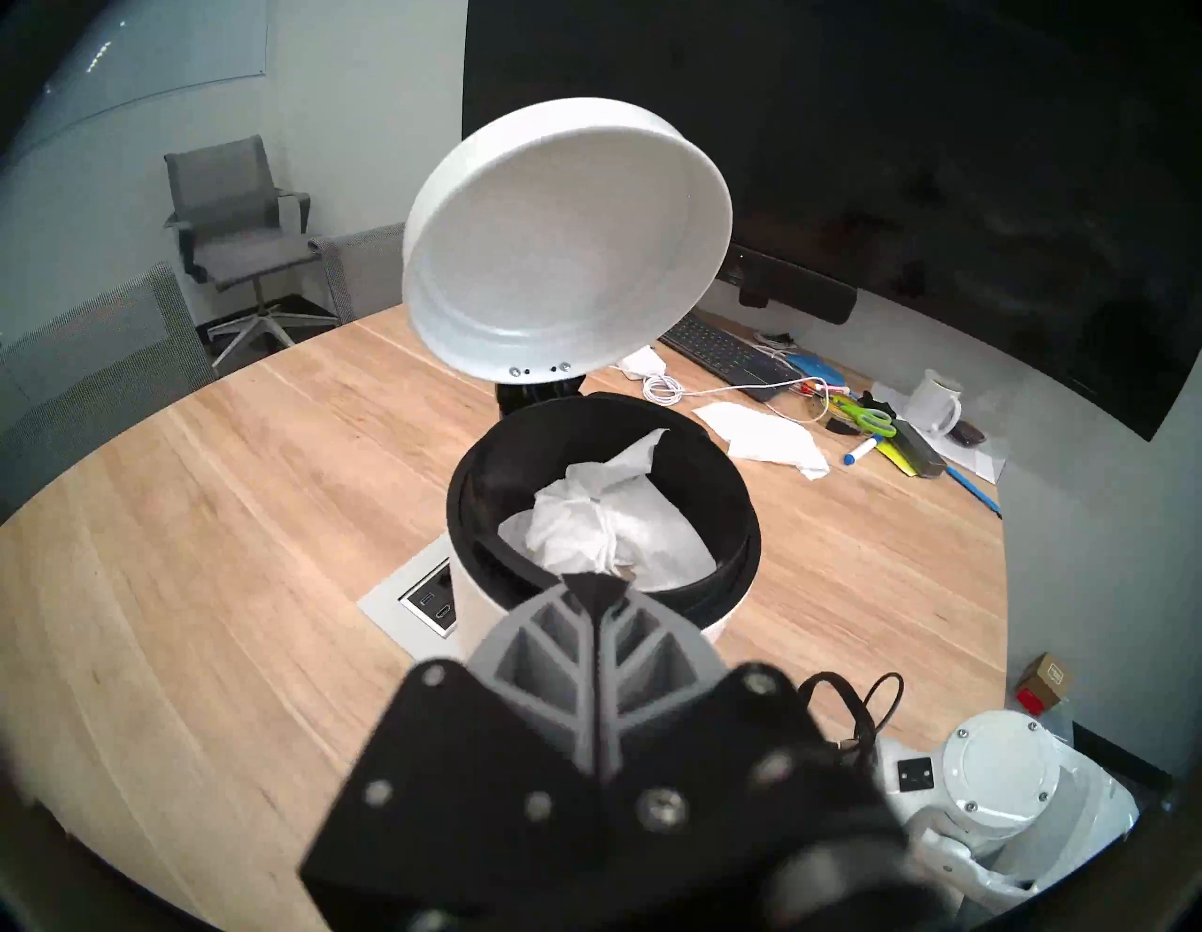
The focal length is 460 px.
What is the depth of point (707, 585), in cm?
19.6
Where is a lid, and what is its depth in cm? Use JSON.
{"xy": [569, 231], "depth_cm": 24.7}
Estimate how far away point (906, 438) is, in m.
0.746
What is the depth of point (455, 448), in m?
0.604
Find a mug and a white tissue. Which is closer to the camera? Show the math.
Mug: pixel (932, 409), depth ~ 80.6 cm
White tissue: pixel (757, 435), depth ~ 69.9 cm
Compare the depths: 69.9 < 80.6
Closer to the camera: white tissue
